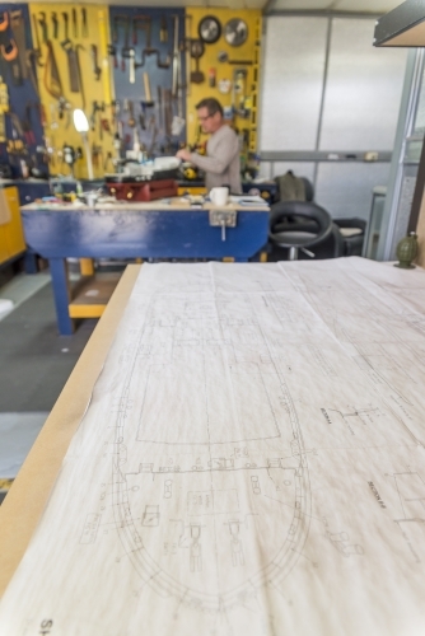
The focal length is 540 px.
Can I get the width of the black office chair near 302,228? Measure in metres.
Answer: 0.62 m
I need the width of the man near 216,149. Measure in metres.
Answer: 0.46 m
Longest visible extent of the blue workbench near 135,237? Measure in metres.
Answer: 1.54 m
